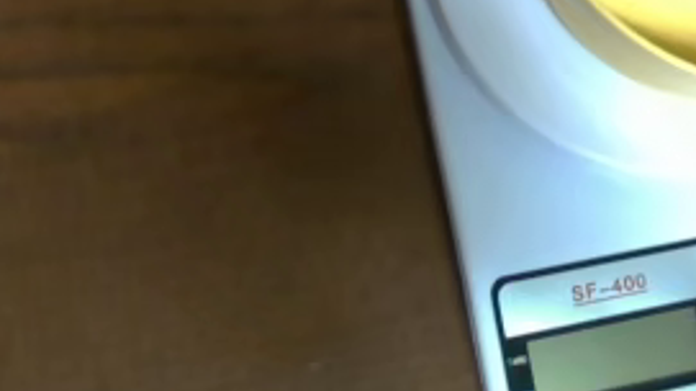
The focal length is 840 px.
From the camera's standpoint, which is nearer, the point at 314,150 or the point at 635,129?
the point at 635,129

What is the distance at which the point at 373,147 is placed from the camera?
26.3cm

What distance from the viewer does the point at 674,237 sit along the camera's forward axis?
0.231 m

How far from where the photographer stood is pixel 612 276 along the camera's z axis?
9.08 inches

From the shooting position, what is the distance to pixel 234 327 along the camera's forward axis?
253 mm

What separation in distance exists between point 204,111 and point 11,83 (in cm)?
5.7

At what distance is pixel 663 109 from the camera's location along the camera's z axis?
0.221 m

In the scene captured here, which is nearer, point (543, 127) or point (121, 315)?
point (543, 127)

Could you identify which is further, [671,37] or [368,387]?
[368,387]

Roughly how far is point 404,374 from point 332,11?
11.6 cm

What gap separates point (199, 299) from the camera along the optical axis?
255 millimetres

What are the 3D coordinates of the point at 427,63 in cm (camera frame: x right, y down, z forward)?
(2.4, -3.8, 24.5)

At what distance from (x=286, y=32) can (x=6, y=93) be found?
0.085m

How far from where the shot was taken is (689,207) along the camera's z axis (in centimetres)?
23.3

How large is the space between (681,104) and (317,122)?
110 mm

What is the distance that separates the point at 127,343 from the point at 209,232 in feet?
0.130

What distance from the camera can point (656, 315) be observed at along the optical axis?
230 millimetres

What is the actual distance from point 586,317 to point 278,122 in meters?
0.111

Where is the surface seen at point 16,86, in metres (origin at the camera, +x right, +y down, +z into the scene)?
(-0.097, -0.032, 0.271)

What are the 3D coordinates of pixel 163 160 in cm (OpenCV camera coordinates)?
(-5.4, -1.0, 26.4)

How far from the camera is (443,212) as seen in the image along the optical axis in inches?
10.16
